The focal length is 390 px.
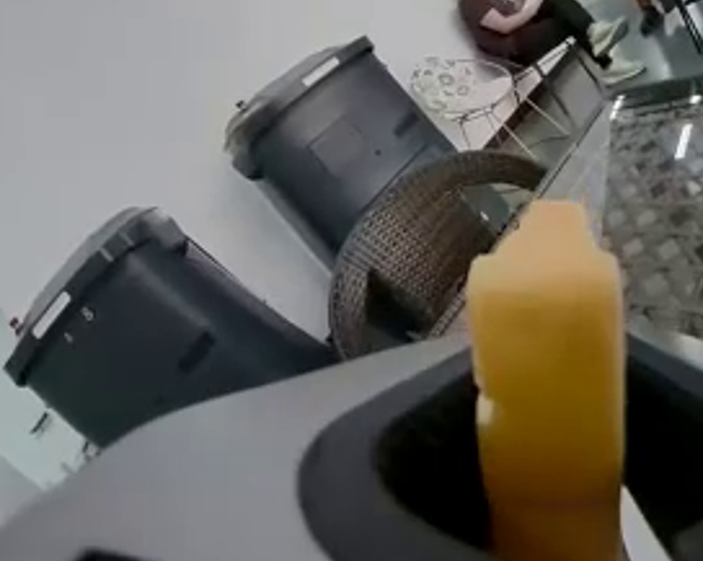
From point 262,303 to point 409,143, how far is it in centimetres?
70.6

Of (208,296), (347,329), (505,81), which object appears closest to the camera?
(347,329)

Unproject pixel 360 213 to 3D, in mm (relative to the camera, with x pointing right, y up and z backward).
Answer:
(23, 203, -1259)

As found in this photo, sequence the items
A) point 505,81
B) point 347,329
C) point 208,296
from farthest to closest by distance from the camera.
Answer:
point 505,81 → point 208,296 → point 347,329

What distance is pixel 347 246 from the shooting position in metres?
0.91

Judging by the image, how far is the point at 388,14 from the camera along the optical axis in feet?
6.43

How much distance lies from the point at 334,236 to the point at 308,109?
386 millimetres

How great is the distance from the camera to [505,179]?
771 mm

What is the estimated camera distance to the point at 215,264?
132.8 centimetres

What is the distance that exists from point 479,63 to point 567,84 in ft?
2.92

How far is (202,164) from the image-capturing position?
1.81 m

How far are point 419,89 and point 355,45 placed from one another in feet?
2.73

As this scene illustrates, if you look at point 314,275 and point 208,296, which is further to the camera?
point 314,275

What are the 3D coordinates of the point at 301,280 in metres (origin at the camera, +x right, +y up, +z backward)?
(-0.238, -0.002, -2.052)

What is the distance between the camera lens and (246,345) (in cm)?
117.1

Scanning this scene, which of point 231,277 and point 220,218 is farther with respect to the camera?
point 220,218

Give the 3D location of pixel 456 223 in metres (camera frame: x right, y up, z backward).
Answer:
(0.236, 0.126, -0.907)

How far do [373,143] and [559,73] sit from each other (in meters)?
2.29

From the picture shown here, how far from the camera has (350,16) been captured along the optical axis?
1.89 metres

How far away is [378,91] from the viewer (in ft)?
3.97

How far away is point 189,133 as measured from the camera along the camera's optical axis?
1769 millimetres

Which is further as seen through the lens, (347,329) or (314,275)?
(314,275)

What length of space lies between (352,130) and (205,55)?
1.02m
